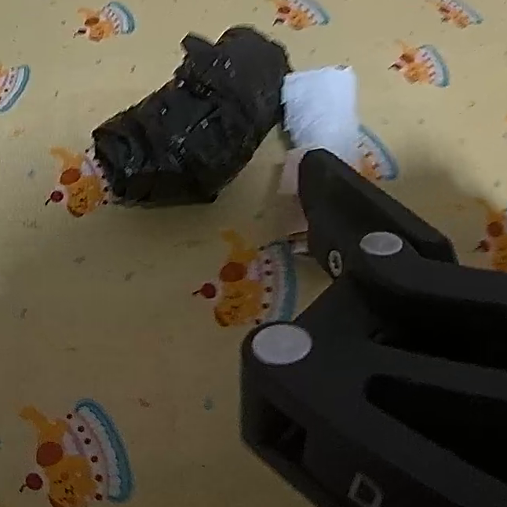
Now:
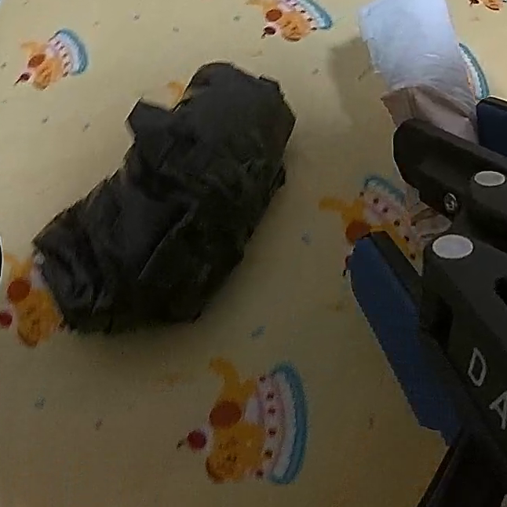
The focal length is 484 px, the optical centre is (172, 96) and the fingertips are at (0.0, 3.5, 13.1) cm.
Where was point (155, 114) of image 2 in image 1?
[201, 44]
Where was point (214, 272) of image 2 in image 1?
[232, 163]
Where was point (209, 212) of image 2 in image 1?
[233, 115]
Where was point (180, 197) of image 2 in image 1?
[215, 99]
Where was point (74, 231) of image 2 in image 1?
[128, 122]
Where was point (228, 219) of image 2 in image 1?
[246, 126]
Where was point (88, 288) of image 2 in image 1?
[139, 156]
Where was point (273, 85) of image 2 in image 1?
[280, 49]
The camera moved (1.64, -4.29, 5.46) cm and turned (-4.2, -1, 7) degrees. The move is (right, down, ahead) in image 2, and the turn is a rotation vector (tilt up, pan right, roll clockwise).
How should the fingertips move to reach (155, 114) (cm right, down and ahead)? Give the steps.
In image 1: (201, 44)
Lens distortion: small
Without the rotation = (201, 44) rotated by (4.2, 1, -7) degrees = (201, 4)
Shift in y = 4 − 114 = -110 px
Pixels from centre = 4 − 96 = -92 px
Depth = (focal length × move down − pixels from centre × move ahead) / shift = (484 × (-4.29) − (-92) × 5.46) / (-110) = (-2076.36 − (-502.32)) / (-110) = -1574.04 / (-110) = 14.3 cm
Right of the camera = (x − centre x) × depth / focal length = (155 − 172) × 14.3 / 484 = -0.5 cm
Down from the camera = (y − centre y) × depth / focal length = (114 − 96) × 14.3 / 484 = 0.5 cm
Offset = (right, down, depth) − fingertips = (-0.5, 0.5, 14.3) − (0.0, 3.5, 13.1) = (-0.5, -3.0, 1.2) cm
Between the fingers? no
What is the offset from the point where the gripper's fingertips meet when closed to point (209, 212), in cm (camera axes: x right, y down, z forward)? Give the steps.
In image 1: (233, 115)
Lens distortion: small
Without the rotation = (233, 115) rotated by (4.2, 1, -7) degrees = (241, 71)
Shift in y = 71 − 212 = -141 px
Pixels from centre = 71 − 96 = -25 px
Depth = (focal length × move down − pixels from centre × move ahead) / shift = (484 × (-4.29) − (-25) × 5.46) / (-141) = (-2076.36 − (-136.5)) / (-141) = -1939.86 / (-141) = 13.8 cm
Right of the camera = (x − centre x) × depth / focal length = (209 − 172) × 13.8 / 484 = 1.1 cm
Down from the camera = (y − centre y) × depth / focal length = (212 − 96) × 13.8 / 484 = 3.3 cm
Offset = (right, down, depth) − fingertips = (1.1, 3.3, 13.8) − (0.0, 3.5, 13.1) = (1.1, -0.2, 0.7) cm
Between the fingers? maybe
